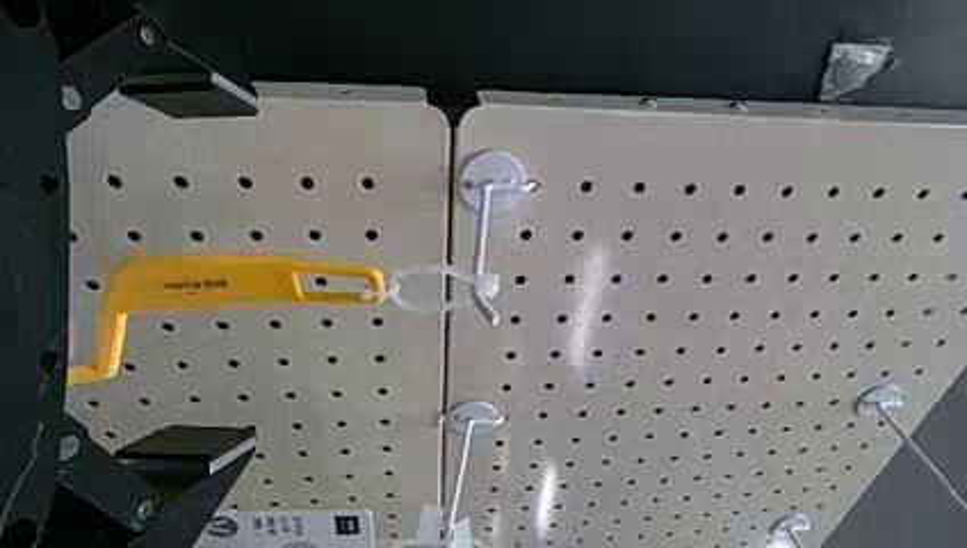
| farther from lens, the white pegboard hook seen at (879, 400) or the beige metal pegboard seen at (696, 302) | white pegboard hook |
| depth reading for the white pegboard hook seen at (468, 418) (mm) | 339 |
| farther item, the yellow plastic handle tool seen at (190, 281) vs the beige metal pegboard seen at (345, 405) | beige metal pegboard |
